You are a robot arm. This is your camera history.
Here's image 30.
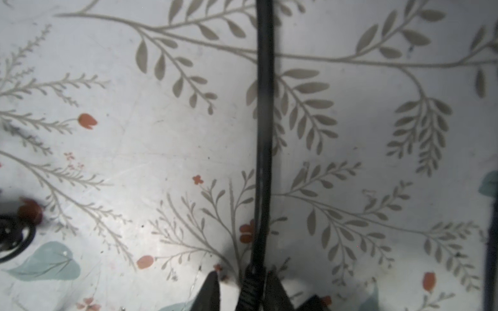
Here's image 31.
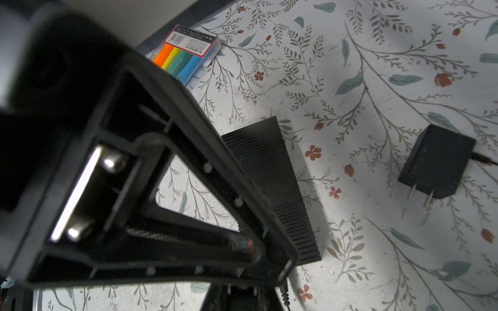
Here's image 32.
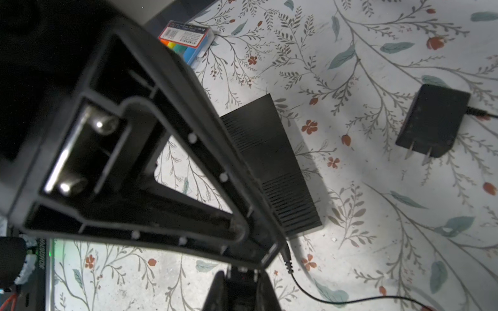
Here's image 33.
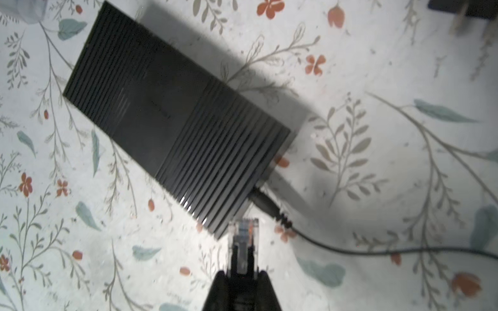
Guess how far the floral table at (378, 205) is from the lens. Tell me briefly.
11.7 centimeters or so.
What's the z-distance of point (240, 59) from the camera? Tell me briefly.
The depth is 13.8 centimeters.
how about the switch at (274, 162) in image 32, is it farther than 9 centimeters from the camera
yes
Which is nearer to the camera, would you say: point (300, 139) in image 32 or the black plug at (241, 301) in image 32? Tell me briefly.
Should be the black plug at (241, 301) in image 32.
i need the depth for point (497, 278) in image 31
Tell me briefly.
I'd say 16.7 centimeters.
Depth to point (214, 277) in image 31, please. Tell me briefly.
About 7.3 centimeters.
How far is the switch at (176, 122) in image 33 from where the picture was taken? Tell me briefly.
Approximately 11.9 centimeters.
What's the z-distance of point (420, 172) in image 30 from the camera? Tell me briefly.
Somewhere near 9.0 centimeters.
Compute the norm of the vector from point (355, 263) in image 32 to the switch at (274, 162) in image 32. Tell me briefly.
Approximately 10.7 centimeters.
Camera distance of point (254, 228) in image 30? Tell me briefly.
Looks like 9.2 centimeters.
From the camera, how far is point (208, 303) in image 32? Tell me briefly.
About 6.9 centimeters.
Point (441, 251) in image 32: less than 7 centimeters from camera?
no
